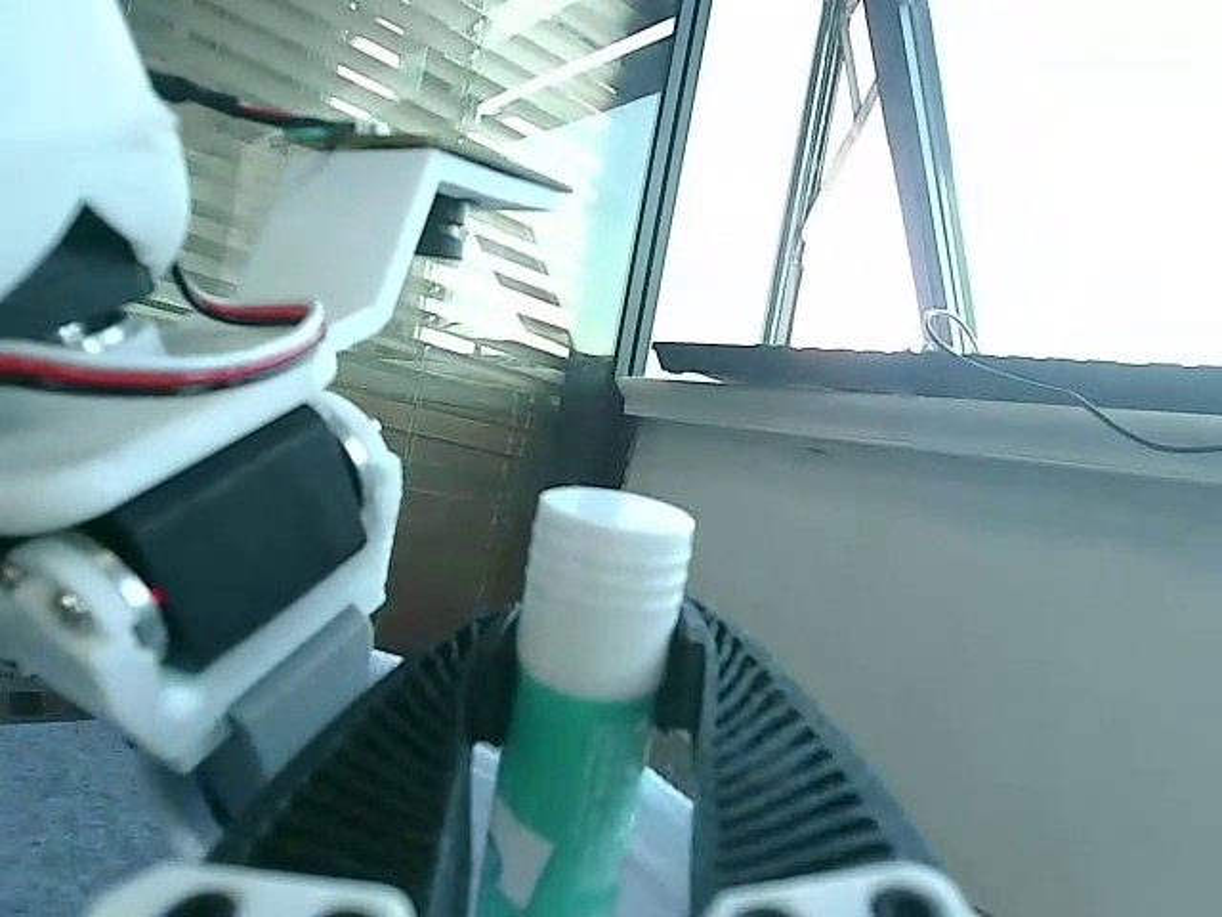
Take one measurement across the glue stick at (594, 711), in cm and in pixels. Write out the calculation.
Real size ≈ 1.9 cm
Edges: (513, 697), (651, 721)
Size in the image = √((651 - 513)² + (721 - 697)²) = 140 px
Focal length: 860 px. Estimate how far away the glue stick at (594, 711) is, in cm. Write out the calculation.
Depth = focal length × real size / size in the image = 860 × 1.9 / 140 = 11.7 cm
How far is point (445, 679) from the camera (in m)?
0.107
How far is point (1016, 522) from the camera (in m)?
0.473
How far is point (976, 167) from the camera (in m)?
0.928
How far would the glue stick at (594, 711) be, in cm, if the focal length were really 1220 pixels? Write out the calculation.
Depth = focal length × real size / size in the image = 1220 × 1.9 / 140 = 16.6 cm
